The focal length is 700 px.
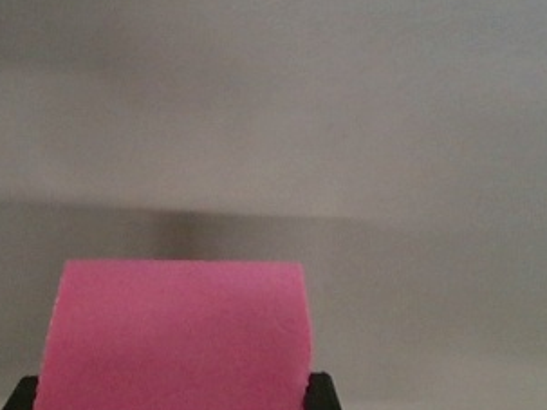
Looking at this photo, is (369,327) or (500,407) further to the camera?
(500,407)

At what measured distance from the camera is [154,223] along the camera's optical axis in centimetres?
21.2

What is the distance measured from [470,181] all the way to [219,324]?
96mm

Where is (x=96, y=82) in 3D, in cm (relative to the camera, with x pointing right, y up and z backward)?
(-4.8, 3.3, -18.6)

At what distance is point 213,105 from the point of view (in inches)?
7.56

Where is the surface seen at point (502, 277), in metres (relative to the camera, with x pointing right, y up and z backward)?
(0.071, -0.022, -0.226)

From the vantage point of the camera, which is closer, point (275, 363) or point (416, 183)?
point (275, 363)

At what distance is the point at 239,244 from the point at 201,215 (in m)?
0.015

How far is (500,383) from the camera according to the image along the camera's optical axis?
9.94 inches

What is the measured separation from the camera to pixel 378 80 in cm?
19.0

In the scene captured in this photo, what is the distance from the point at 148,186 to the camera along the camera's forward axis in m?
0.205

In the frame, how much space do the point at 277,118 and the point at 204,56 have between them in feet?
0.088

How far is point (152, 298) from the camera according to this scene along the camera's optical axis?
151mm

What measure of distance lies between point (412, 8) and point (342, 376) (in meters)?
0.129

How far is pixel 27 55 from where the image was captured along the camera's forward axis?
0.591ft

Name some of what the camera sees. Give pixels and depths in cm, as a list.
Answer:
- matte pinkish-red foam cube (168, 405): 13.1 cm

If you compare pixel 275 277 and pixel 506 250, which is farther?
pixel 506 250

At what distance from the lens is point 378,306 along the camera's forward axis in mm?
230
